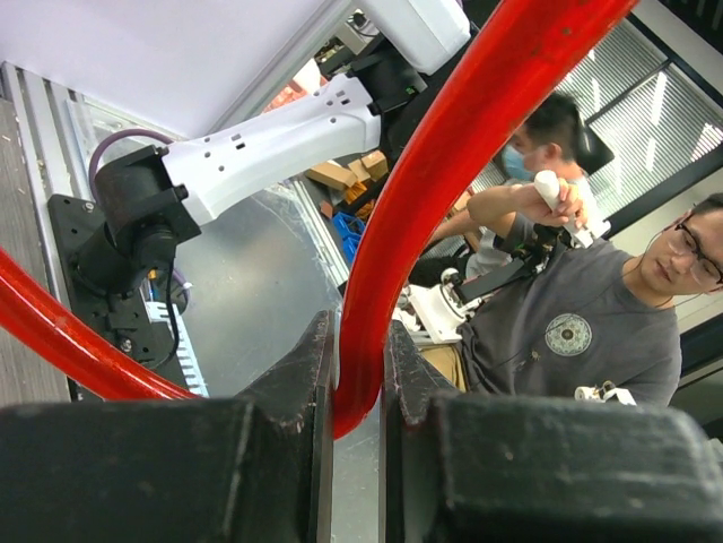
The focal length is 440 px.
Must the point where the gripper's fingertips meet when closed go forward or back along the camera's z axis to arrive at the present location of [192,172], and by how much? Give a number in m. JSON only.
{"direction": "forward", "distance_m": 0.222}

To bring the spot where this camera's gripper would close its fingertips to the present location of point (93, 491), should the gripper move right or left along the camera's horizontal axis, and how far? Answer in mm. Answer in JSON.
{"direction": "left", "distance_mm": 16}

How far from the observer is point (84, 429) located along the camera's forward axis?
3.3cm

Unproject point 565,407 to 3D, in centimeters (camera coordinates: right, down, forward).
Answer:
(1.6, 1.1, 3.4)

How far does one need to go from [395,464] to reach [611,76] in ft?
14.72

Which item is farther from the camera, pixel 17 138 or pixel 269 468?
pixel 17 138

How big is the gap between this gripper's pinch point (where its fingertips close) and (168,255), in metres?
0.30

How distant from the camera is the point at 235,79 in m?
0.70

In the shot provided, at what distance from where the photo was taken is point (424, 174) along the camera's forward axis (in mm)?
77

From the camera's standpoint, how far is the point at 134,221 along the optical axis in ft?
1.17

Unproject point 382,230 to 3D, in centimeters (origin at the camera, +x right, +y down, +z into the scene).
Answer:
(0.4, -0.8, 8.6)

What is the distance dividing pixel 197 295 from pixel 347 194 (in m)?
3.21

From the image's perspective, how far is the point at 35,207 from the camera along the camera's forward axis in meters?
0.45

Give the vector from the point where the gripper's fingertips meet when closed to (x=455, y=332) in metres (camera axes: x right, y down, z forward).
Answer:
(0.231, 0.126, 0.930)

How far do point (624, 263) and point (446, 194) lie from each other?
105.8 cm

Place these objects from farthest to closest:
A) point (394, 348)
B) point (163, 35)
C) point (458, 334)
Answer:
point (458, 334) → point (163, 35) → point (394, 348)

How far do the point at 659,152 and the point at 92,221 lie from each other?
13.406ft

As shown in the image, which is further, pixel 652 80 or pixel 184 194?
pixel 652 80

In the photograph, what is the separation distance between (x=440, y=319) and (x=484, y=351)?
0.15m

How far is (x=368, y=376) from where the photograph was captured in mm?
110

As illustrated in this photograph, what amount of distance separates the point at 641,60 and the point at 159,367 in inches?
173.21

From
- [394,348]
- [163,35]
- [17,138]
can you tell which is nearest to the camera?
[394,348]

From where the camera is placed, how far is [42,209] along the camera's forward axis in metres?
0.45

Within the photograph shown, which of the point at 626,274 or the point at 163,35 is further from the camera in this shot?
the point at 626,274

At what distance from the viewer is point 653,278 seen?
90.9 cm

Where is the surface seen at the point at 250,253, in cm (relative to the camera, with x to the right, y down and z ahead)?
(-17.5, -3.0, 69.5)

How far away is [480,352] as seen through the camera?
1.08 m
